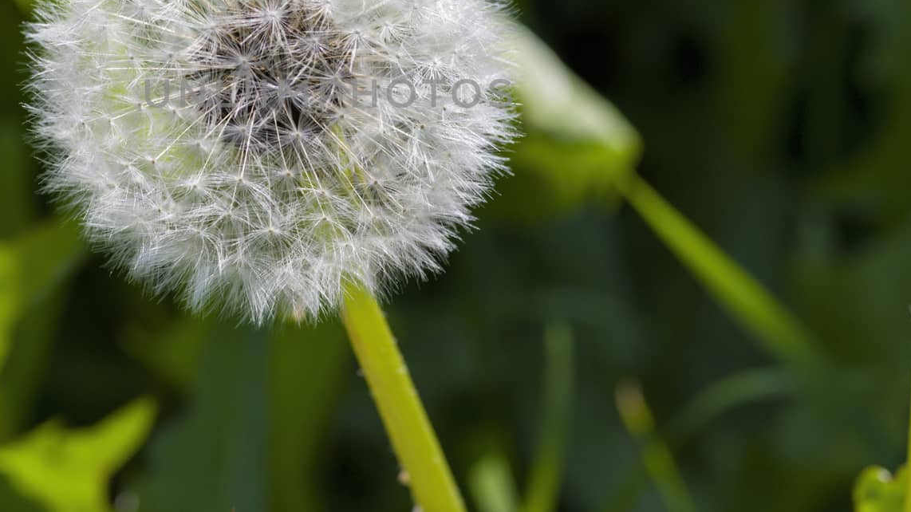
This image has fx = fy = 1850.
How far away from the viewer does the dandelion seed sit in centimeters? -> 16.4 centimetres
